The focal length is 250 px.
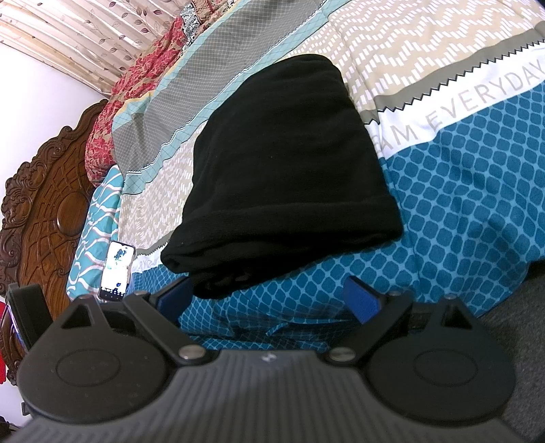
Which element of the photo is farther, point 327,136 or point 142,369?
point 327,136

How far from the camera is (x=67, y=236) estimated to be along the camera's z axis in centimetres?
87.4

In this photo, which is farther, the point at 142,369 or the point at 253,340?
the point at 253,340

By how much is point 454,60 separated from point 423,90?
50 mm

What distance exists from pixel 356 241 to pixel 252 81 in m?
0.187

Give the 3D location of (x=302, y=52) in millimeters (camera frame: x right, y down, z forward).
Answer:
(58, -281, 364)

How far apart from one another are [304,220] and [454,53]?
211 millimetres

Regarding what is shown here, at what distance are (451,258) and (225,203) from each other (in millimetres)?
161

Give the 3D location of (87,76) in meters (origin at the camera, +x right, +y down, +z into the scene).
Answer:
(-1.163, -0.919, 1.139)

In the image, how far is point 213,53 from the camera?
602mm

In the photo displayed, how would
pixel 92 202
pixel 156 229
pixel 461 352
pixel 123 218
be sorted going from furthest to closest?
1. pixel 92 202
2. pixel 123 218
3. pixel 156 229
4. pixel 461 352

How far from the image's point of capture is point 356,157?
17.9cm

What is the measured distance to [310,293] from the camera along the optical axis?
191mm

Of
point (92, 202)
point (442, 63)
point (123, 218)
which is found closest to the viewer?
point (442, 63)

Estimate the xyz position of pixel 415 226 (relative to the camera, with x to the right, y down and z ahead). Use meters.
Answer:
(0.098, 0.005, 0.149)

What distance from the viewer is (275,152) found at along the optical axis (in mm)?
185

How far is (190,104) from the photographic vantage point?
0.664 meters

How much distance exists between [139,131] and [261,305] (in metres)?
0.852

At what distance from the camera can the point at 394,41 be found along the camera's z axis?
20.0 centimetres

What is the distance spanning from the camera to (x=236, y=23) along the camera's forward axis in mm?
530

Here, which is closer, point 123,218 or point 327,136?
point 327,136

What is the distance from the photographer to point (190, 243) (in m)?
0.208

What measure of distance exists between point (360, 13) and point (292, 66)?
0.187 meters
